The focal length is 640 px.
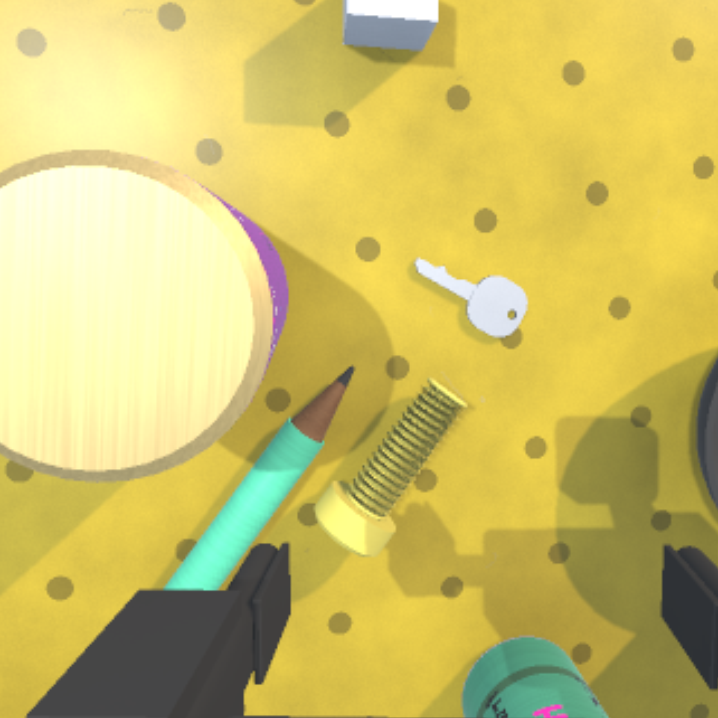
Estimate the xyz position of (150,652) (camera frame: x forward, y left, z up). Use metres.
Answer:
(0.094, 0.028, -0.040)

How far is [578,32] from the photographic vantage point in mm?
246

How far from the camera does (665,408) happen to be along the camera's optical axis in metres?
0.273

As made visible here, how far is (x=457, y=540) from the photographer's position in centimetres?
27.5

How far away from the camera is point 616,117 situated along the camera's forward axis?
0.253m

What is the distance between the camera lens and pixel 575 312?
0.264 m

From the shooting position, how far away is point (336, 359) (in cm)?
26.0

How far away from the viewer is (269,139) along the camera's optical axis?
0.245m

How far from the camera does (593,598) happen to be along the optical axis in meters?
0.284
